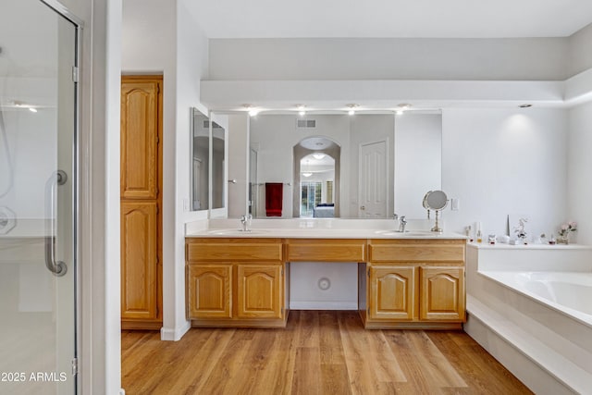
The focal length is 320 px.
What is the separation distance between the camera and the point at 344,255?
284 cm

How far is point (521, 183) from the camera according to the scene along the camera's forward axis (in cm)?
328

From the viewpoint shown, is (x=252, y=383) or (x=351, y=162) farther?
(x=351, y=162)

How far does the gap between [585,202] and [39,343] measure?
4.28m

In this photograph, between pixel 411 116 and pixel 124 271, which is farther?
pixel 411 116

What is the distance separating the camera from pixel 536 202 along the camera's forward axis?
328 centimetres

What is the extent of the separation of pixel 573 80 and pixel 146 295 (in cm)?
423

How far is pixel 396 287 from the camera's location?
2.81 meters

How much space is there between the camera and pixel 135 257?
274cm

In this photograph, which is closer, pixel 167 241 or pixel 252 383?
pixel 252 383

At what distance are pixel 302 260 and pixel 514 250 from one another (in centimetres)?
196

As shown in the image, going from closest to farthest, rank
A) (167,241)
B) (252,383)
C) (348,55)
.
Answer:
(252,383), (167,241), (348,55)

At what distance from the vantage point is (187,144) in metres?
2.87

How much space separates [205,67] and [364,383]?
309 cm

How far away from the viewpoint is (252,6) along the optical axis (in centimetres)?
277

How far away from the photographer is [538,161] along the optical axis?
3.27m

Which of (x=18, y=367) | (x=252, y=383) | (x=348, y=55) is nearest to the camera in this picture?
(x=18, y=367)

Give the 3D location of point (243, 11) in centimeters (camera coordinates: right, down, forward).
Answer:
(-46, -164, 284)

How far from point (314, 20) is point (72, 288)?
279 cm

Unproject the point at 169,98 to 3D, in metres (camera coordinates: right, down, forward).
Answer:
(-1.03, -0.81, 2.63)

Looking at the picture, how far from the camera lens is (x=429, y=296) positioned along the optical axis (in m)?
2.79

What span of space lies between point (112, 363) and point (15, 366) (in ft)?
1.33

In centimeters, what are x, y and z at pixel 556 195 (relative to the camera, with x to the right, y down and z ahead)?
(264, -2, 327)
